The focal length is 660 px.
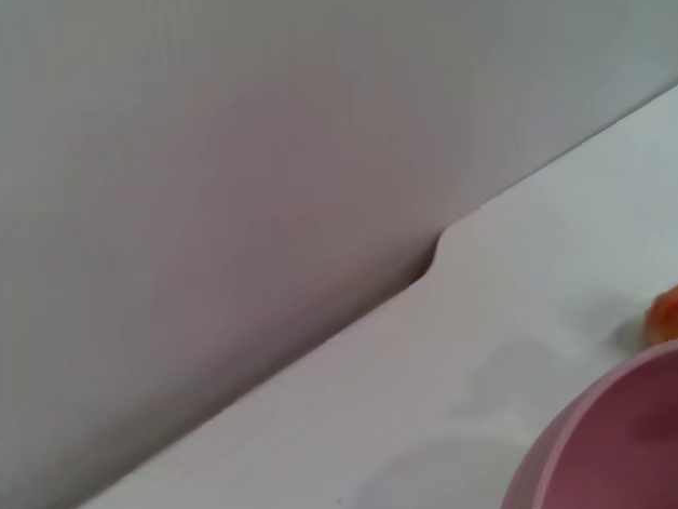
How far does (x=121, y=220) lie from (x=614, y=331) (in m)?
0.300

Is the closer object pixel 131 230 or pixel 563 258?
pixel 131 230

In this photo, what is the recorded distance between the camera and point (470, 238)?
0.466 m

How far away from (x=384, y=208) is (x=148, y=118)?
0.185 m

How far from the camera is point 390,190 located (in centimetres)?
39.8

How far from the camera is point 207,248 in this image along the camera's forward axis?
0.315 m

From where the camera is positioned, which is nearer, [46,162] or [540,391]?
[46,162]

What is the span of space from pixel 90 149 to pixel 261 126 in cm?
7.9

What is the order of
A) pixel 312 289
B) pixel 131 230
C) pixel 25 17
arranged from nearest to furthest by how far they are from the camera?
pixel 25 17 → pixel 131 230 → pixel 312 289

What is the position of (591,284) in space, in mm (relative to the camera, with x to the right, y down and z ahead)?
(166, 20, 438)

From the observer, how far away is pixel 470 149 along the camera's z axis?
0.437 meters

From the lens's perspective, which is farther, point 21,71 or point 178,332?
point 178,332

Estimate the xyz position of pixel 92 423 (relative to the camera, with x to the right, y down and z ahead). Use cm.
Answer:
(-12.3, 8.4, 32.9)

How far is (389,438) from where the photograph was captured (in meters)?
0.345

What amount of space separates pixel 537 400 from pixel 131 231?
23.5 cm

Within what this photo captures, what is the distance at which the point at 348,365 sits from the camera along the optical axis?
14.91 inches

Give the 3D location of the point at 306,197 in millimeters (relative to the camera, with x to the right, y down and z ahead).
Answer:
(-17, -30, 345)

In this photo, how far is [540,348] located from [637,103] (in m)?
0.316

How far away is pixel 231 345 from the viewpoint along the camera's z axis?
1.229ft

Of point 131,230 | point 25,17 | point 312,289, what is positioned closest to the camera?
point 25,17

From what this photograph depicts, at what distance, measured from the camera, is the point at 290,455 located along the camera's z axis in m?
0.334

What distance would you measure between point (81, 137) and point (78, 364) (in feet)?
0.378

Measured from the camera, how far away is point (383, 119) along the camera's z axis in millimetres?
353
